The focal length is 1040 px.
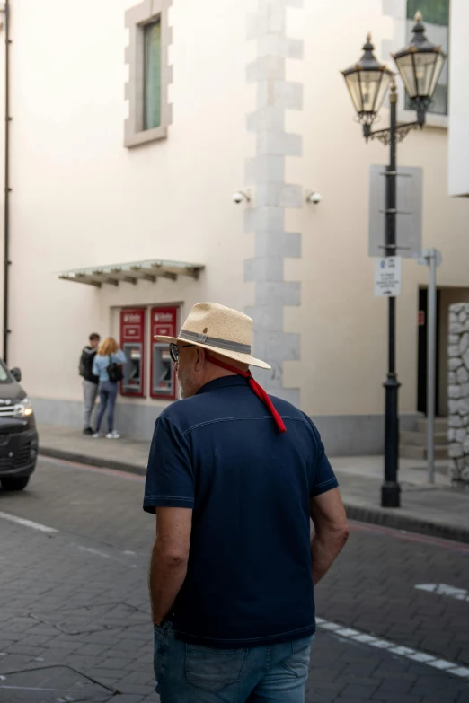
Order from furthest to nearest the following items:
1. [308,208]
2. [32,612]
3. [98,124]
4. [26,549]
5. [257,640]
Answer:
[98,124] > [308,208] > [26,549] > [32,612] > [257,640]

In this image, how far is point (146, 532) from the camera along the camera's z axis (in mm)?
9484

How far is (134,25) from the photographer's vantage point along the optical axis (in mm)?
18172

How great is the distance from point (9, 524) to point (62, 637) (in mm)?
3865

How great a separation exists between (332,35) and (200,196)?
319 centimetres

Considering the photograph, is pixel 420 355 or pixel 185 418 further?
pixel 420 355

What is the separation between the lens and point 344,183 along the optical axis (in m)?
15.9

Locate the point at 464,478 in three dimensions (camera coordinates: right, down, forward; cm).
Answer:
(272, 150, 1232)

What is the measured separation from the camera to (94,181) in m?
19.2

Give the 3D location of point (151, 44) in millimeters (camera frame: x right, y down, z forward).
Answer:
(-1457, -5386, 18203)

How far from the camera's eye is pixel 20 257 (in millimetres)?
21656

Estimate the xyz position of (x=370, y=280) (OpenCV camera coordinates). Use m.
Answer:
(2.12, -1.11, 16.17)

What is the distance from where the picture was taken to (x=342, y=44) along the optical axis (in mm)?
15812

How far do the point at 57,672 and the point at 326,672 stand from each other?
4.53 feet

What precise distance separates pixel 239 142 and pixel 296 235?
67.6 inches

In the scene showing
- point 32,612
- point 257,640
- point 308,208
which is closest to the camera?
point 257,640

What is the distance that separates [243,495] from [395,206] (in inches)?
335

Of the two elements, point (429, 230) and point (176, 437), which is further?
point (429, 230)

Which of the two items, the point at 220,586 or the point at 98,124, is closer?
the point at 220,586

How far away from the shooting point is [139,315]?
18.1 m

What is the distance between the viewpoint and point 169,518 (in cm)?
271

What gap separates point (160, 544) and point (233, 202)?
13410 millimetres

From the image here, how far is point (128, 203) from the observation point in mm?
18219
